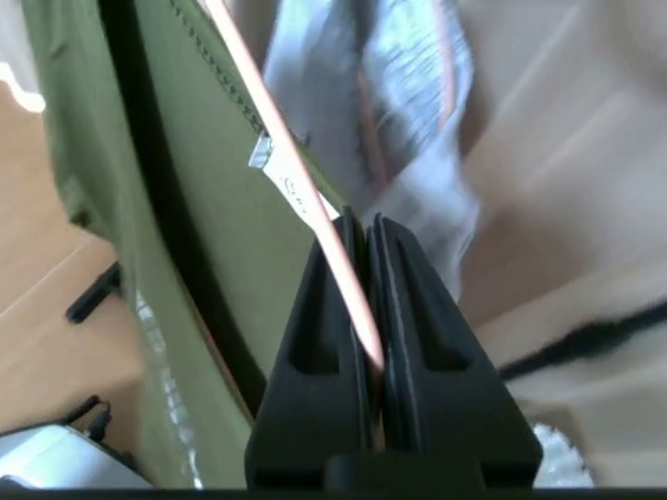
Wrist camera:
Relative to the camera, the spot at pixel [634, 284] sits at a depth of 614 millimeters.
The camera is separated from the spot at pixel [381, 65] by 330 millimeters.
The picture puts the spot at pixel [2, 109] at a depth of 1303 millimeters.
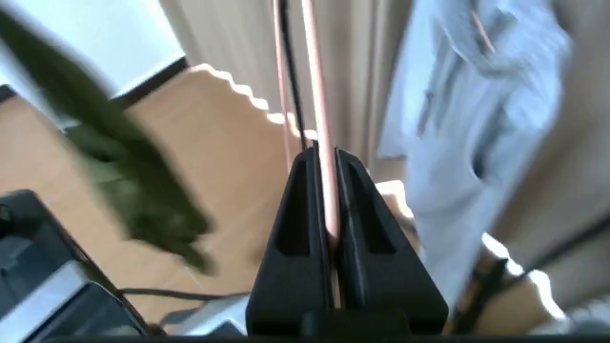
Relative to the camera, the spot at pixel [274, 152] sits at a depth of 1534 millimeters.
The camera is separated from the spot at pixel [505, 100] by 351 millimeters.
The picture puts the spot at pixel [93, 17] at a depth of 1562 millimeters.
